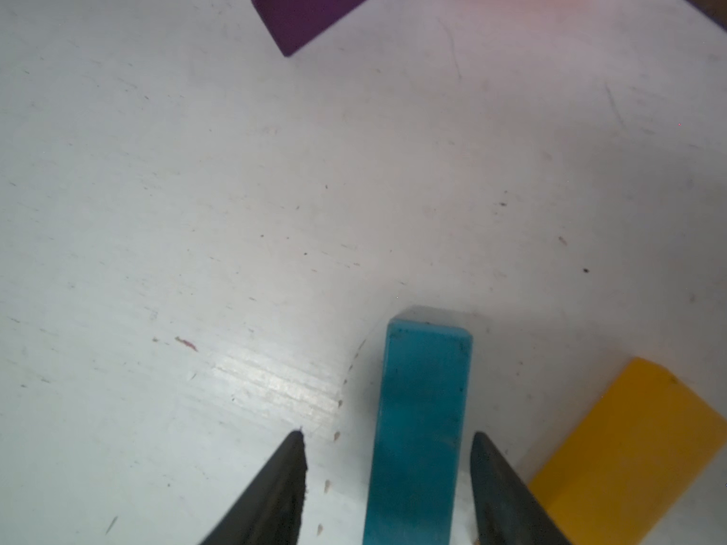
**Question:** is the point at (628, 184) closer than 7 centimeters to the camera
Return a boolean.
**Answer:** False

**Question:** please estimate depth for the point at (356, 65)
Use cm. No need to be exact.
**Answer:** Approximately 13 centimeters.

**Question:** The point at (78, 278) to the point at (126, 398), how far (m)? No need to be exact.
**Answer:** 0.05 meters

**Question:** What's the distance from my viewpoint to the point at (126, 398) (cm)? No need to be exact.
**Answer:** The camera is 14 centimeters from the point at (126, 398).

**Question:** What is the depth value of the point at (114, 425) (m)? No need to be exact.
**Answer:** Estimated at 0.14 meters.

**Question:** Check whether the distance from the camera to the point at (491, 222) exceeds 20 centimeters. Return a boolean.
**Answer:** False

